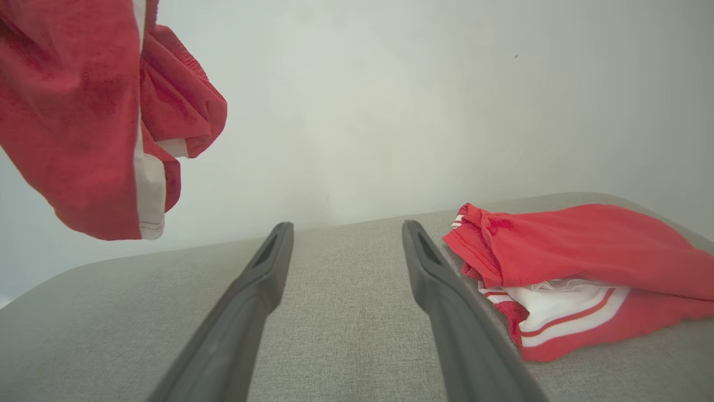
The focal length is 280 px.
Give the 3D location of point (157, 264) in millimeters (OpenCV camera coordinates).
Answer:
(-327, 71, 437)

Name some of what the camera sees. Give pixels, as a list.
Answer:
- garment [72,111]

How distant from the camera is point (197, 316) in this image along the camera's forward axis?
0.29m

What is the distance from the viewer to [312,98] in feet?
1.66

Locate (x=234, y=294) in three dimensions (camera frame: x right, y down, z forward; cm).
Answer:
(-3.5, 2.1, 7.7)

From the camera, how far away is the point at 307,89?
500 millimetres

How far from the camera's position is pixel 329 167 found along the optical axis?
0.56 metres

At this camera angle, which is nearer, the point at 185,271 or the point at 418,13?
the point at 185,271

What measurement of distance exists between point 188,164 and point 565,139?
755 millimetres

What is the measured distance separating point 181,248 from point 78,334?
38.2 cm

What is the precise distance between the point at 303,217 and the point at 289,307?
1.147 feet

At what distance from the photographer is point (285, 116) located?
0.52 m

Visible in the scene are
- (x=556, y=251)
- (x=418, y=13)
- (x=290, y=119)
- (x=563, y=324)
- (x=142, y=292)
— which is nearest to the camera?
(x=563, y=324)

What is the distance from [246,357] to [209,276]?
346 mm

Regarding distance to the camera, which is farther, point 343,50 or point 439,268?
point 343,50

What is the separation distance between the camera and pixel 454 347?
0.07 meters

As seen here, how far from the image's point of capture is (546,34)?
43.8cm

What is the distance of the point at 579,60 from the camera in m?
0.45
